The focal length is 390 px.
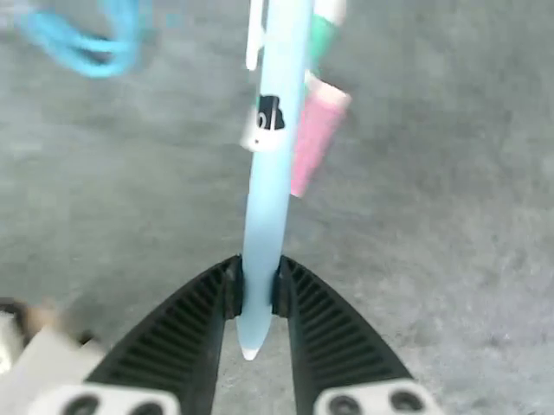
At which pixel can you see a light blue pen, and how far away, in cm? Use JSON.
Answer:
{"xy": [268, 163], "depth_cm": 11.6}

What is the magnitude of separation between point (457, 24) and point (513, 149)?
0.259 ft

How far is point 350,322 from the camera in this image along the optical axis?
101 mm

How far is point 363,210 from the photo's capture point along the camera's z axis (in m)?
0.231

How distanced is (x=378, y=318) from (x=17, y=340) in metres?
0.223

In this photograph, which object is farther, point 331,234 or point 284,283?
point 331,234

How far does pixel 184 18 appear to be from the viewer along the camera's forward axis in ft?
0.618

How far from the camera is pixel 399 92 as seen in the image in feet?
0.687

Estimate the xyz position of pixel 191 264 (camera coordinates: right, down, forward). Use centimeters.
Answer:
(-5.5, 3.4, 22.9)

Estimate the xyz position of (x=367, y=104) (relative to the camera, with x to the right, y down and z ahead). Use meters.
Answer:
(0.044, -0.056, 0.210)

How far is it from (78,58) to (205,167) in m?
0.079

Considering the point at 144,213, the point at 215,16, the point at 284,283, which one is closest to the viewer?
the point at 284,283

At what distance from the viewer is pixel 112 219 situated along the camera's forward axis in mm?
216

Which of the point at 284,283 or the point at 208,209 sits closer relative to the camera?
the point at 284,283

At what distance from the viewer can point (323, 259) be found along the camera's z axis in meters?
0.240

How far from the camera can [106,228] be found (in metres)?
0.217

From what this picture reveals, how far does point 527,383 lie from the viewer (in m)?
0.294

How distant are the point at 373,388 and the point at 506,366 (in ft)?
0.870
